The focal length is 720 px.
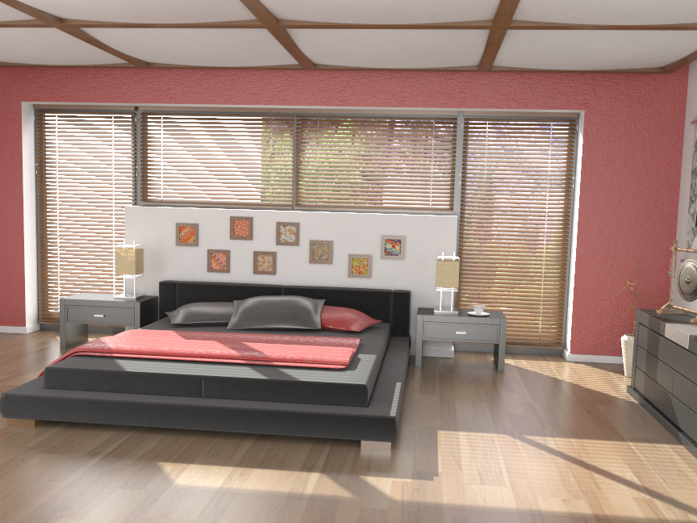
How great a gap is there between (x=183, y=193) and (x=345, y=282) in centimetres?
172

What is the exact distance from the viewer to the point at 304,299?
5.56m

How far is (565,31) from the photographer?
4.42 meters

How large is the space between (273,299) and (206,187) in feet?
5.21

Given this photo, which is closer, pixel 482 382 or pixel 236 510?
pixel 236 510

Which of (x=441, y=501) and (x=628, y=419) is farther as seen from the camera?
(x=628, y=419)

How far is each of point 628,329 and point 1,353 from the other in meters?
5.17

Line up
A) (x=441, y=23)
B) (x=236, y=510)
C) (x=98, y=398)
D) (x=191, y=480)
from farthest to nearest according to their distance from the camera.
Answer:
(x=441, y=23)
(x=98, y=398)
(x=191, y=480)
(x=236, y=510)

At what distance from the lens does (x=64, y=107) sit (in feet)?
21.6

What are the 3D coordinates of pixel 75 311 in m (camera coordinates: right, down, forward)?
(-2.28, 0.42, 5.98)

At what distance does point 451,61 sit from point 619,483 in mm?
3283

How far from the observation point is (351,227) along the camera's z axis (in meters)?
6.10

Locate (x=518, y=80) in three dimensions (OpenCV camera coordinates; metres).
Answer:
(1.41, -1.50, 5.95)

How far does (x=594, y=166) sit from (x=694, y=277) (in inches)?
64.9

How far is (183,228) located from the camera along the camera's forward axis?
20.6ft

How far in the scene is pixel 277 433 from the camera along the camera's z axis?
3769 mm

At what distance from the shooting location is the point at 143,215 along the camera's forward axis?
6.30 meters

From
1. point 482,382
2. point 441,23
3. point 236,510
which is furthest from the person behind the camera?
point 482,382

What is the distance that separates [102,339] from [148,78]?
2.68m

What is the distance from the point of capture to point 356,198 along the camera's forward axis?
6.35 metres

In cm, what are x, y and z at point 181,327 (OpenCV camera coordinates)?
(-127, 50, 544)

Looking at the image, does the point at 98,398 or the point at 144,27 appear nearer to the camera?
the point at 98,398

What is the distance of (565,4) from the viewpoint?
148 inches
